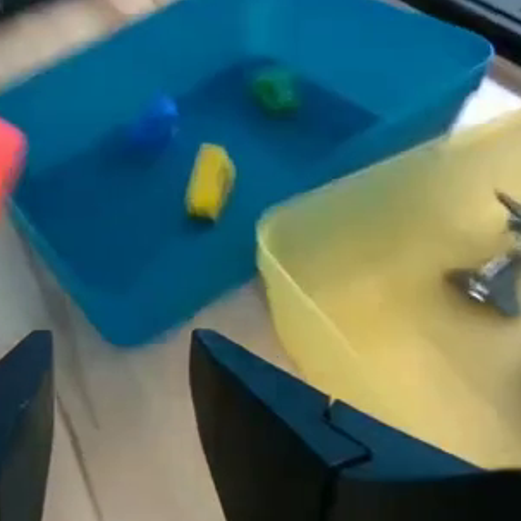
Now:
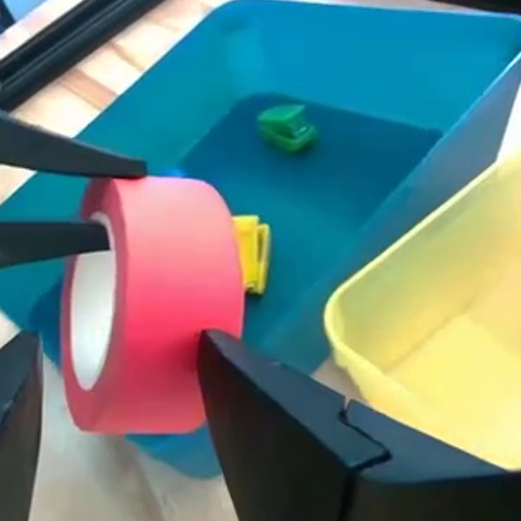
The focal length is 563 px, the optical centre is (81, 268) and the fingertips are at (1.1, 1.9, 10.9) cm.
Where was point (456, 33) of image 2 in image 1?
[430, 40]
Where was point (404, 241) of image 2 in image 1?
[338, 184]
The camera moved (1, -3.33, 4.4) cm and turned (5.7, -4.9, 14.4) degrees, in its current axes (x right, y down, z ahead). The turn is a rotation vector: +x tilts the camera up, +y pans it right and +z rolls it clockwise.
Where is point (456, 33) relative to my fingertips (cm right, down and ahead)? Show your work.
Same point in image 1: (430, 40)
Lens distortion: small
Corrected for the turn = (430, 40) rotated by (-5.7, 4.9, -14.4) degrees = (420, 7)
Parallax in x = 420 − 456 = -36 px
Pixels from centre = 420 − 81 = 339 px
Depth = (focal length × move right − pixels from centre × move ahead) / parallax = (563 × 1 − 339 × 4.4) / (-36) = (563 − 1491.6) / (-36) = -928.6 / (-36) = 25.8 cm
Right of the camera ≈ 17.5 cm
Down from the camera ≈ -10.9 cm
From the fingertips = (right, down, depth) − fingertips = (17.5, -10.9, 25.8) − (1.1, 1.9, 10.9) = (16.4, -12.8, 14.9) cm
Between the fingers? no
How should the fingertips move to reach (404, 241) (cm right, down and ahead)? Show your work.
Same point in image 1: (338, 184)
Lens distortion: small
Corrected for the turn = (338, 184) rotated by (-5.7, 4.9, -14.4) degrees = (370, 169)
Parallax in y = 169 − 241 = -72 px
Pixels from centre = 169 − 268 = -99 px
Depth = (focal length × move down − pixels from centre × move ahead) / parallax = (563 × (-3.33) − (-99) × 4.4) / (-72) = (-1874.79 − (-435.6)) / (-72) = -1439.19 / (-72) = 20.0 cm
Right of the camera ≈ 11.7 cm
Down from the camera ≈ -1.0 cm
From the fingertips = (right, down, depth) − fingertips = (11.7, -1.0, 20.0) − (1.1, 1.9, 10.9) = (10.6, -2.9, 9.1) cm
Between the fingers? no
